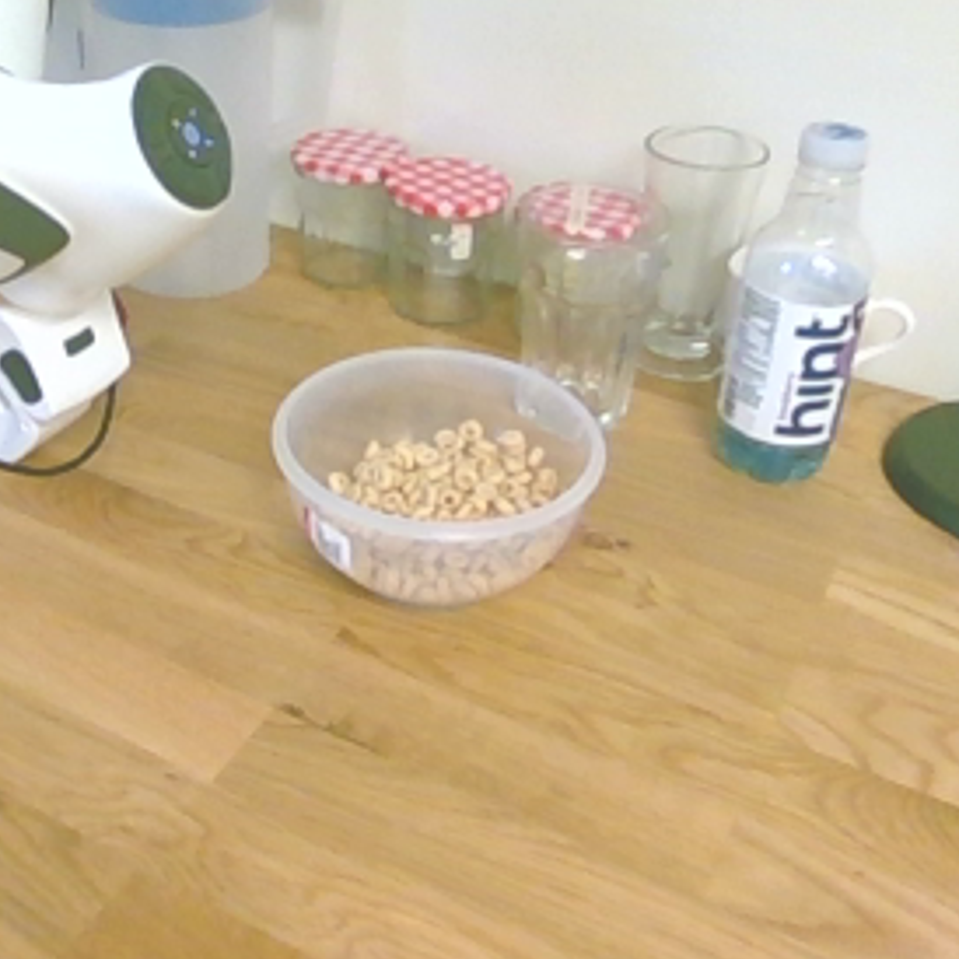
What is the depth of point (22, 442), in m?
0.74
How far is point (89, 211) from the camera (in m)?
0.60
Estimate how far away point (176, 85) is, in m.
0.61
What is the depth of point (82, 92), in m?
0.59
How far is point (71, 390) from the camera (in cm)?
71.2
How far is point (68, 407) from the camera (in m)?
0.71
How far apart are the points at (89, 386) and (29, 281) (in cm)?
8.3
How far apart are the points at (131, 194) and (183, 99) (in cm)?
5.3
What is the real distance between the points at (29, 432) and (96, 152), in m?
0.20
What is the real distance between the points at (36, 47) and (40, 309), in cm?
13.2
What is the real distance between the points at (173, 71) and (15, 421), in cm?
22.9
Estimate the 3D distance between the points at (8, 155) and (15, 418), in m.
0.21
